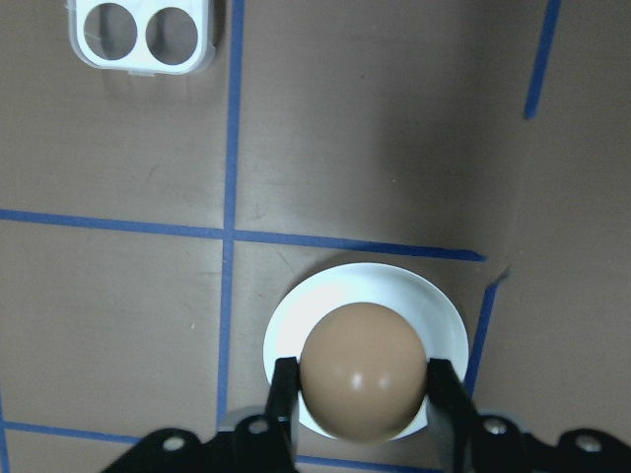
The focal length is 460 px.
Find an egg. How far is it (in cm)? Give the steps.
Location: (364, 371)
Edge pixels: (363, 303), (363, 442)
Apparent span = 442 - 303 = 139 px
Actual span: about 4.3 cm
Depth = focal length * actual span / apparent span = 460 * 4.3 / 139 = 14.2 cm
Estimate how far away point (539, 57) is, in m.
0.350
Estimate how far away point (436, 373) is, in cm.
13.8
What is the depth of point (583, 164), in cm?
36.9
